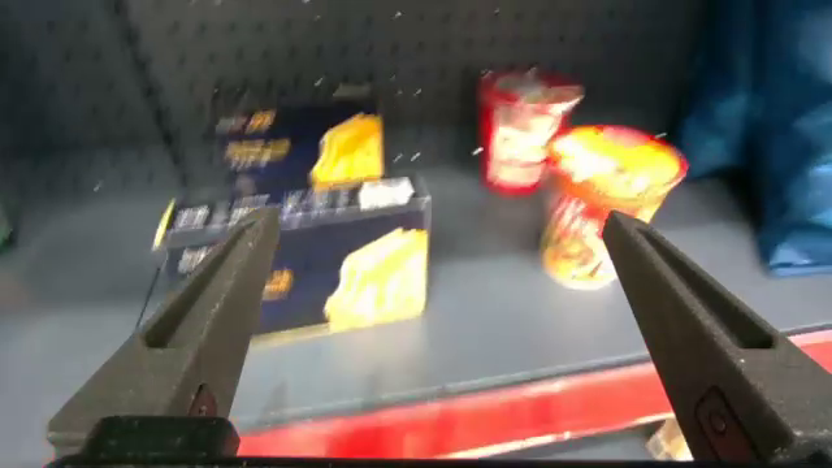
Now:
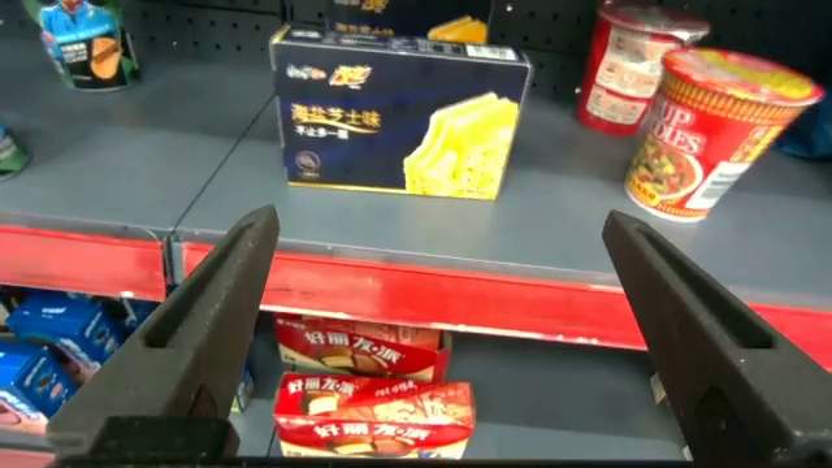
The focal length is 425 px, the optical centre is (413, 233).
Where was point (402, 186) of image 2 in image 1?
[326, 322]
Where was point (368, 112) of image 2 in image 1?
[280, 275]
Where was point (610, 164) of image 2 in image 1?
[523, 233]
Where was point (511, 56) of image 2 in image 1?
[407, 193]
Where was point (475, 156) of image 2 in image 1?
[394, 282]
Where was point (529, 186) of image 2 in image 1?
[453, 283]
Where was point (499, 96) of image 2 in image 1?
[405, 230]
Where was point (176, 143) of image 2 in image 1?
[70, 325]
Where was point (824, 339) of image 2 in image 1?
hidden
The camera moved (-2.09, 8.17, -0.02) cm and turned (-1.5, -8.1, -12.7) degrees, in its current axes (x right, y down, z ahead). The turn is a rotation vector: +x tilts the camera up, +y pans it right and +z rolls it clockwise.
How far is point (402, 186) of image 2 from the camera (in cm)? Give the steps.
Same point in image 1: (326, 322)
Lens distortion: small
Without the rotation = (326, 322) rotated by (1.5, 8.1, 12.7) degrees = (371, 295)
Disparity in y = 295 - 186 = 109 px
Pixels from centre = 295 - 233 = 62 px
Depth = (focal length * move down - pixels from centre * move ahead) / disparity = (425 * 8.17 - 62 * (-0.02)) / 109 = (3472.25 - (-1.24)) / 109 = 3473.49 / 109 = 31.9 cm
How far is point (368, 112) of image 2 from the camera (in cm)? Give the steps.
Same point in image 1: (280, 275)
Lens distortion: small
Without the rotation = (280, 275) rotated by (1.5, 8.1, 12.7) degrees = (339, 240)
Disparity in y = 240 - 112 = 128 px
Pixels from centre = 240 - 233 = 7 px
Depth = (focal length * move down - pixels from centre * move ahead) / disparity = (425 * 8.17 - 7 * (-0.02)) / 128 = (3472.25 - (-0.14)) / 128 = 3472.39 / 128 = 27.1 cm
